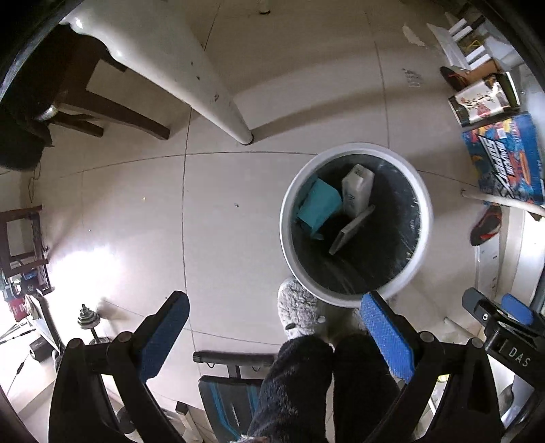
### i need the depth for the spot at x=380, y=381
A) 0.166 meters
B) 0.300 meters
B

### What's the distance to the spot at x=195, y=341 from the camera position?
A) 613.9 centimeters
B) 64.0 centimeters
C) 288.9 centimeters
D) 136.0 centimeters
B

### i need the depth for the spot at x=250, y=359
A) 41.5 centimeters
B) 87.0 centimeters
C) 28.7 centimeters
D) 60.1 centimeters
D

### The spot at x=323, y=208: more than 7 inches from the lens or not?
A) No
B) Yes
B

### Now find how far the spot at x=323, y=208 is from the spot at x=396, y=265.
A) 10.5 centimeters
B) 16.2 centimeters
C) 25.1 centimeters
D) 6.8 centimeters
B

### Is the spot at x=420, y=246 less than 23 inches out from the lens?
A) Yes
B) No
A

